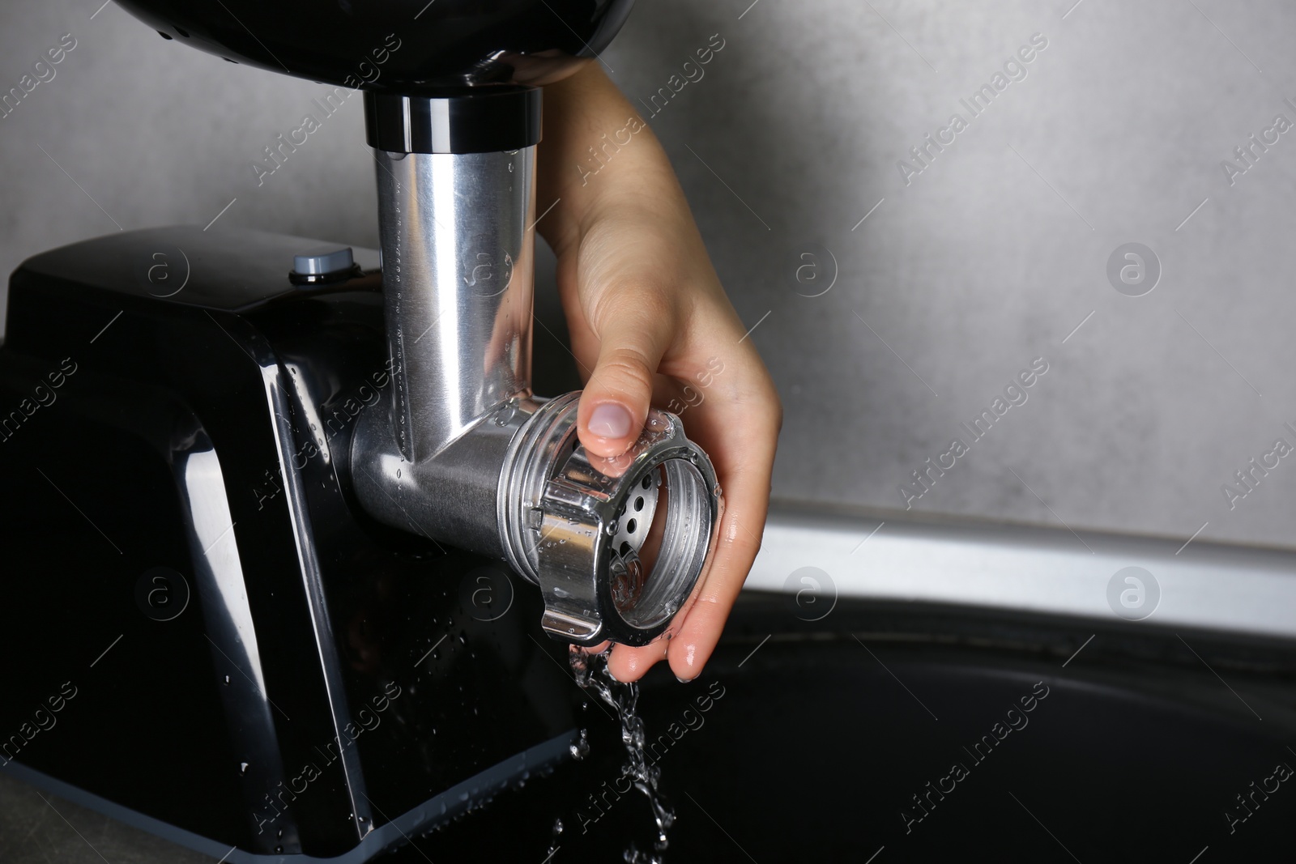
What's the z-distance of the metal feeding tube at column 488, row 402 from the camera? About 510 millimetres from the camera.
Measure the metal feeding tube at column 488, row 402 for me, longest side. 190 millimetres end to end.
